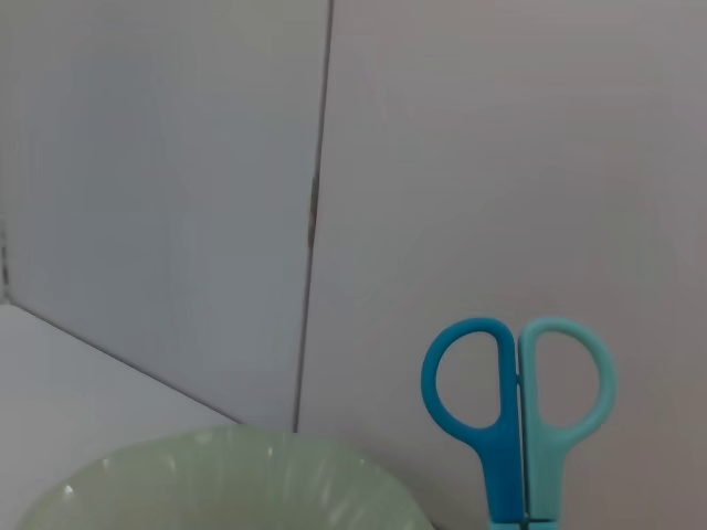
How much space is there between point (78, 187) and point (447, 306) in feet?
1.205

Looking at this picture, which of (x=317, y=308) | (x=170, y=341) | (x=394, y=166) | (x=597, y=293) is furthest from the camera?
(x=170, y=341)

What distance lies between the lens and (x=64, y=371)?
0.579 metres

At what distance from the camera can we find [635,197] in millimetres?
325

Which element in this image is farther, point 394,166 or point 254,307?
point 254,307

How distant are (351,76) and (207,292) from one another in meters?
0.213

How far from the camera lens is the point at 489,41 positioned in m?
0.350

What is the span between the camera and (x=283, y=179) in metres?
0.452

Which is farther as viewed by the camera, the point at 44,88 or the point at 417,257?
the point at 44,88

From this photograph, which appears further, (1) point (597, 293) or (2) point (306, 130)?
(2) point (306, 130)

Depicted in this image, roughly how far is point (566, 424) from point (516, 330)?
0.188 ft

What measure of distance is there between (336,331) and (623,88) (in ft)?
0.768

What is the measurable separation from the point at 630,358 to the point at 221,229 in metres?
0.296

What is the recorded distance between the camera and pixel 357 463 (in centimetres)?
40.3

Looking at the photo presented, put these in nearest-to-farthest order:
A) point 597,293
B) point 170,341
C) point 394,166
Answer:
point 597,293 → point 394,166 → point 170,341

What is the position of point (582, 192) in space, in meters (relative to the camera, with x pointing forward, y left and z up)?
(0.339, -0.112, 0.037)

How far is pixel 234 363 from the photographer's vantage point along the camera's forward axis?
1.710ft

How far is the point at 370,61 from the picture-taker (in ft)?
1.292

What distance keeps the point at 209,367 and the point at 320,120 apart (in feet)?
0.755

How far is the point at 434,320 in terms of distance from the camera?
406 mm

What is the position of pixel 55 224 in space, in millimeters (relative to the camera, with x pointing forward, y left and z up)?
(624, 282, 39)

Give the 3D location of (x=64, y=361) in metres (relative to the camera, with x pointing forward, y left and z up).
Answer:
(0.594, 0.261, -0.084)

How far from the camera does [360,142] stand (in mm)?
410
